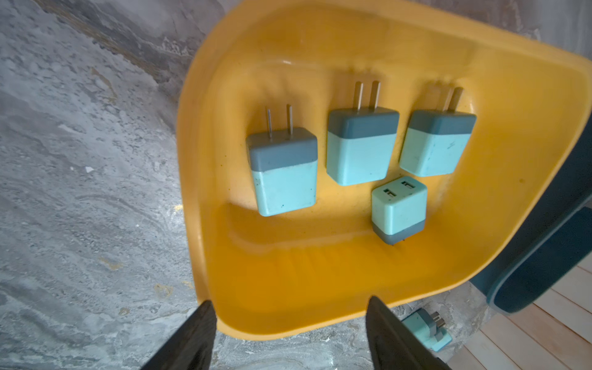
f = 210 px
The in-plane displacement between the gripper axis and the teal plug @ column 362, row 129 amounts to 45 mm right and 61 mm up.
From the lens, the teal plug @ column 362, row 129 is about 131 mm away.
Relative to the jaws, the side-to-side position of the yellow tray @ column 288, row 273 is 2 mm left.
